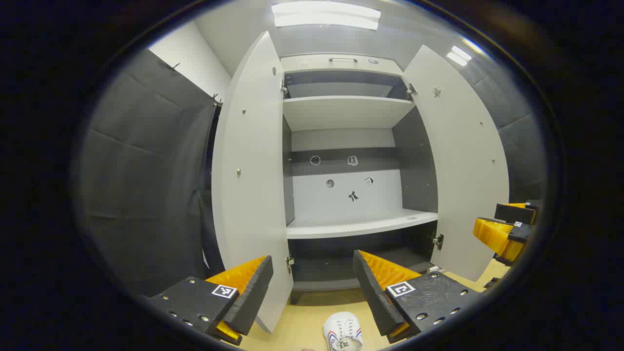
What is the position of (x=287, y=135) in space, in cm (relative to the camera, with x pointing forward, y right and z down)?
(59.6, -9.8, -19.1)

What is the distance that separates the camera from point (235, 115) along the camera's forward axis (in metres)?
0.180

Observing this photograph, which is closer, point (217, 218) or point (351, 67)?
point (217, 218)

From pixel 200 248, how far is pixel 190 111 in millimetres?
1022

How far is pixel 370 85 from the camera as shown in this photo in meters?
0.532

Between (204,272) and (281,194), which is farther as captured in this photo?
(204,272)

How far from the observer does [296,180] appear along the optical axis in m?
0.673

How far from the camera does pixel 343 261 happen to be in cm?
52.3

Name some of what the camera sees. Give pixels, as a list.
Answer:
- shoe cabinet (360, 222)
- white shoe (343, 333)

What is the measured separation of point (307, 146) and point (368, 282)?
65.1 cm

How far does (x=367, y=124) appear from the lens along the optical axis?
636mm

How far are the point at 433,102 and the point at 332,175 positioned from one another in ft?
1.702

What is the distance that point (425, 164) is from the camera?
43.0 centimetres

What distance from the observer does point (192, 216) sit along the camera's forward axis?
70.4cm

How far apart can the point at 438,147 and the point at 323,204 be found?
1.679 feet

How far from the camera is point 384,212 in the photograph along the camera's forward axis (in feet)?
2.158

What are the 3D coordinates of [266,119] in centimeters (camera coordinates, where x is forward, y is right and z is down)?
(31.3, -10.0, -14.5)

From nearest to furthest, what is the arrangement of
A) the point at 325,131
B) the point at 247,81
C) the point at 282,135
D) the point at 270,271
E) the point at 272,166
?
the point at 270,271 < the point at 247,81 < the point at 272,166 < the point at 282,135 < the point at 325,131
